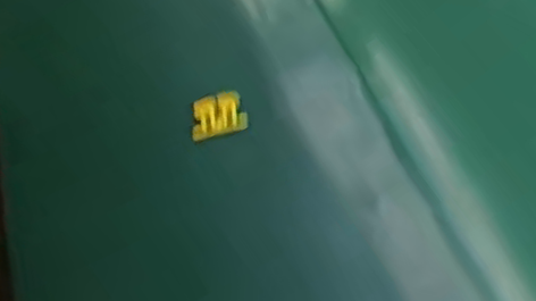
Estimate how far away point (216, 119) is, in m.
0.605
